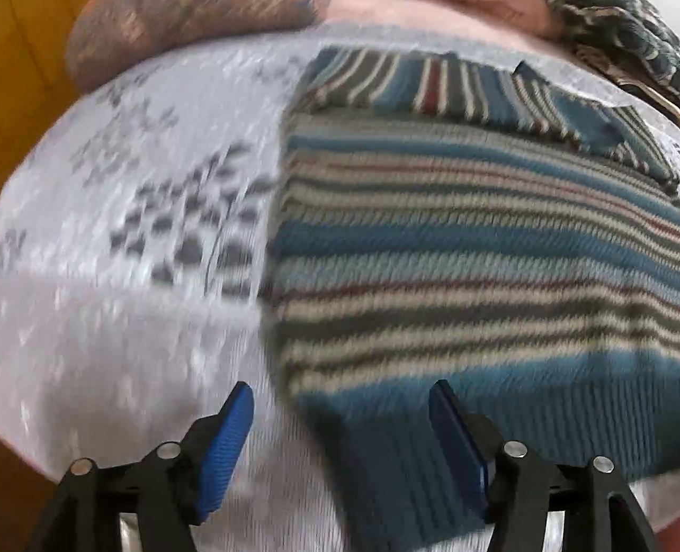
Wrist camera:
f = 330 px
Question: Estimate depth: pixel (x=109, y=261). (Unit: mm) No need to be exact.
Answer: 230

Question: Estimate depth: pixel (x=411, y=473). (Unit: mm) No need to be exact.
Answer: 146

Question: Estimate depth: pixel (x=587, y=117). (Unit: mm) No need to be exact.
Answer: 310

Question: Estimate depth: pixel (x=108, y=272). (Unit: mm) No need to be exact.
Answer: 224

Question: Estimate depth: pixel (x=340, y=166). (Unit: mm) No need to be exact.
Answer: 260

Question: Estimate depth: pixel (x=94, y=103). (Unit: mm) No need to be exact.
Answer: 438

Question: i need the depth for pixel (x=459, y=60)
(Unit: mm) No need to be exact.
Answer: 360

